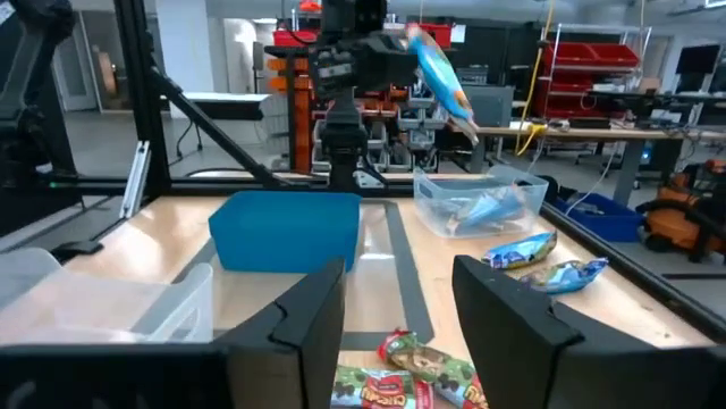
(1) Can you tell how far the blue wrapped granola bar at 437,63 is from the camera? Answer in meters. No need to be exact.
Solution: about 0.38 meters
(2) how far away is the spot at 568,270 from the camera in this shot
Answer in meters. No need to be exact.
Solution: about 0.44 meters
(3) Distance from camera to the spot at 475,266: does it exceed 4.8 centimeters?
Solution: yes
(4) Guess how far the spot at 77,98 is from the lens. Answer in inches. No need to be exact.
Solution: about 168 inches
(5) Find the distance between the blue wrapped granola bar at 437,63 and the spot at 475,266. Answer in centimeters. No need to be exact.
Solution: about 34 centimeters
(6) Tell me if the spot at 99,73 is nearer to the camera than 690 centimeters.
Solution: yes
